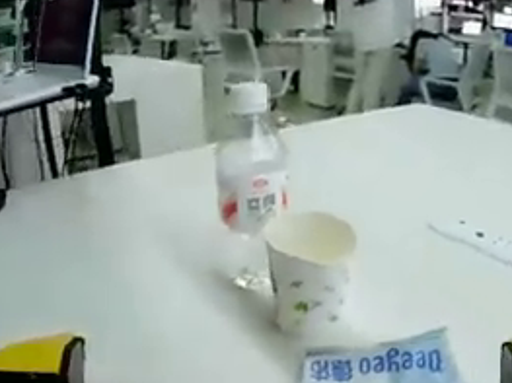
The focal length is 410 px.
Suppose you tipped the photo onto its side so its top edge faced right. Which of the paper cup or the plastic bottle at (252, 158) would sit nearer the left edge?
the paper cup

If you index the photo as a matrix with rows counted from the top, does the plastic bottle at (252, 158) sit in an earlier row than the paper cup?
yes

